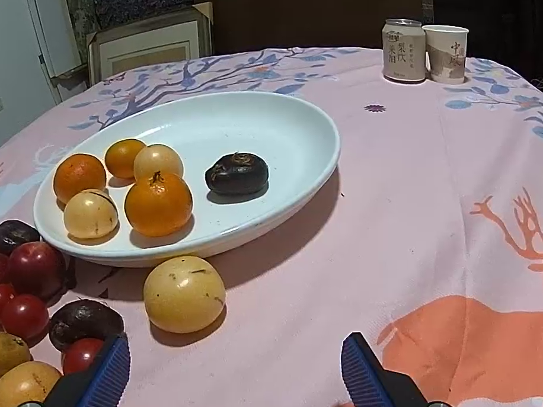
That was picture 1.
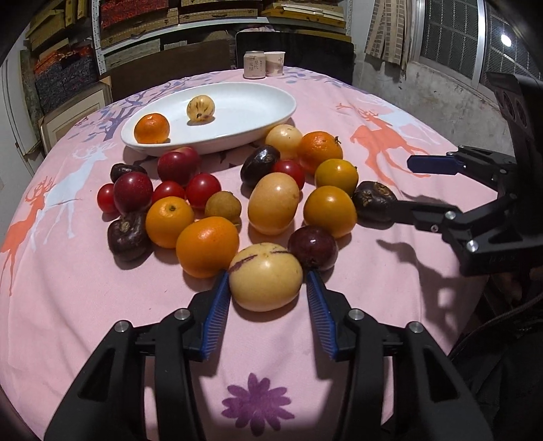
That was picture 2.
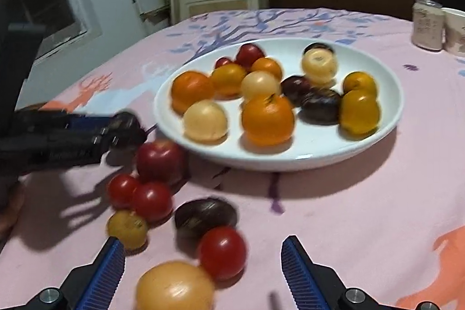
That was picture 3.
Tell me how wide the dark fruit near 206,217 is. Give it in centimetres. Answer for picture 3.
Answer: 2cm
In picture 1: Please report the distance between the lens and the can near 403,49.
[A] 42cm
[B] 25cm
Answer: A
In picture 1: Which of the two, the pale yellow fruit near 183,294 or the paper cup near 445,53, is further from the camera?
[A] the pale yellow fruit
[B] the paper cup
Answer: B
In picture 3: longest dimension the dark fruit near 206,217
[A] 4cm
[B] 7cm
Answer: A
